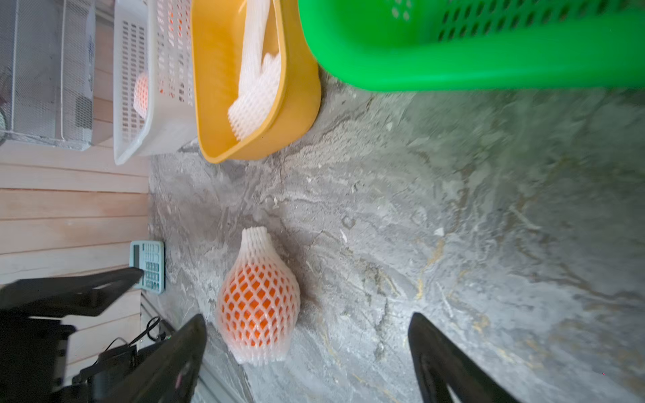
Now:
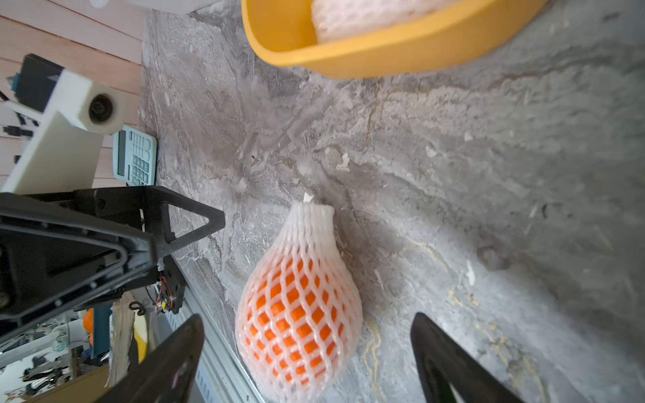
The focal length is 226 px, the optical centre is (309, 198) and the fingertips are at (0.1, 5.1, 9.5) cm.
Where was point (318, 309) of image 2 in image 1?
[261, 290]
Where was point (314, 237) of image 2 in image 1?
[254, 246]
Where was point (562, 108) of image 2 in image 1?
[344, 140]
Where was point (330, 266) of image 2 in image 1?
[266, 261]
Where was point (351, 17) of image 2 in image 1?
[247, 126]
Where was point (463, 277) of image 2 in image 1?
[341, 239]
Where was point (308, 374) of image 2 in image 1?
[261, 334]
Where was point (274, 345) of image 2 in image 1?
[240, 321]
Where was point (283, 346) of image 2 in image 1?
[244, 319]
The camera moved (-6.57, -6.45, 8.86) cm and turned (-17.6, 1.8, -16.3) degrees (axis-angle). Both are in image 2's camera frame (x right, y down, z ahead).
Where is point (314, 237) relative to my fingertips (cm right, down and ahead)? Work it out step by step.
In image 1: (254, 246)
Lens distortion: small
With the camera's turn undone = (254, 246) rotated by (17.6, -1.8, 16.3) degrees = (245, 158)
Parallax in y = 158 - 237 = -79 px
Pixels from centre = 158 - 198 = -40 px
Depth = (focal length · move down - pixels from centre · move ahead) / parallax = (226 · (-6.45) - (-40) · 8.86) / (-79) = (-1457.7 - (-354.4)) / (-79) = -1103.3 / (-79) = 14.0 cm
Right of the camera ≈ 0.3 cm
Down from the camera ≈ 2.2 cm
From the fingertips = (right, down, depth) - fingertips = (0.3, 2.2, 14.0) - (0.1, 5.1, 9.5) = (0.2, -2.9, 4.5) cm
Would the fingertips close on that exact spot? no
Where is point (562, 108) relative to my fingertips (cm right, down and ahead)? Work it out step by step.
In image 1: (344, 140)
Lens distortion: small
With the camera's turn undone = (344, 140) rotated by (17.6, -1.8, 16.3) degrees = (368, 72)
Parallax in x = 368 - 562 = -194 px
Pixels from centre = 368 - 309 = 59 px
Depth = (focal length · move right - pixels from centre · move ahead) / parallax = (226 · (-6.57) - 59 · 8.86) / (-194) = (-1484.82 - 522.74) / (-194) = -2007.56 / (-194) = 10.3 cm
Right of the camera ≈ 11.6 cm
Down from the camera ≈ -3.9 cm
From the fingertips = (right, down, depth) - fingertips = (11.6, -3.9, 10.3) - (0.1, 5.1, 9.5) = (11.5, -9.0, 0.8) cm
Would the fingertips close on that exact spot? no
